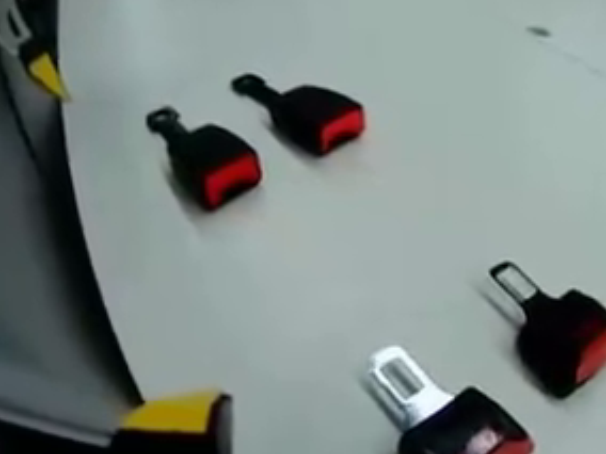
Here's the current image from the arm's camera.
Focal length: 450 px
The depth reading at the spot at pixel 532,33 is 54.8 centimetres.
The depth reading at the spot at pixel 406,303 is 25.7 centimetres.
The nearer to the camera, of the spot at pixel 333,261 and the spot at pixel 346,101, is the spot at pixel 333,261.
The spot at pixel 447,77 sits 44.3 centimetres from the camera.
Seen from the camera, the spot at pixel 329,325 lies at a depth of 25.1 centimetres.
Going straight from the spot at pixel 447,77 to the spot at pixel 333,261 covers 27.4 centimetres.
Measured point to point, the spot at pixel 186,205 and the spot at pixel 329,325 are 14.3 centimetres apart.
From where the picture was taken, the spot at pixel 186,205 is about 32.5 centimetres away.
